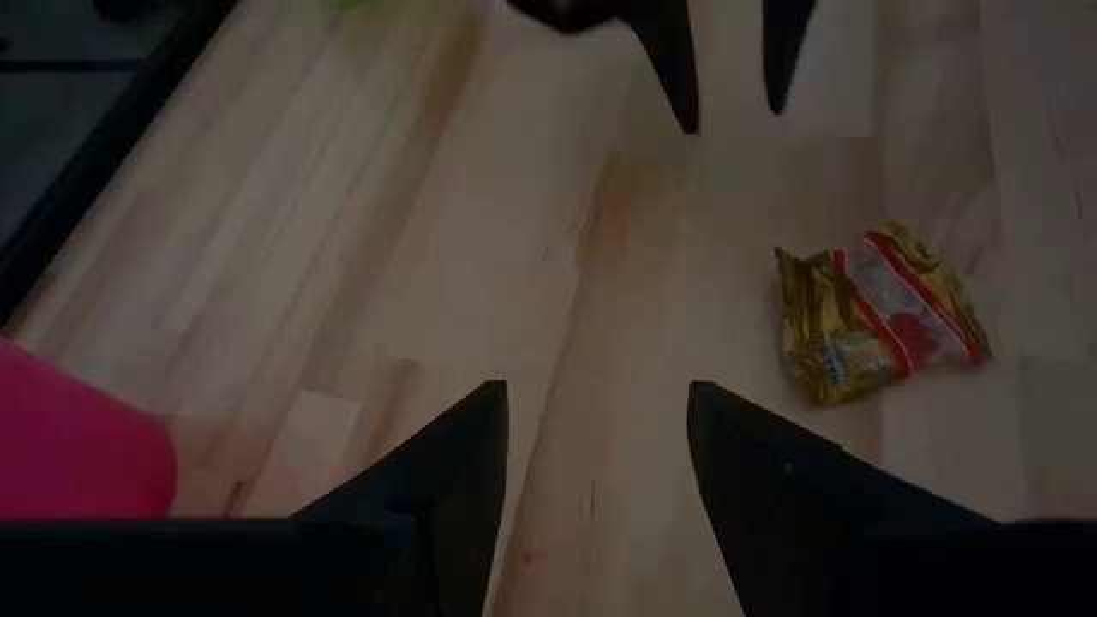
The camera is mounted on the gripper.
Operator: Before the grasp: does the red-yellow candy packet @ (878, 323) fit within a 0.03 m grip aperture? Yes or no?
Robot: No.
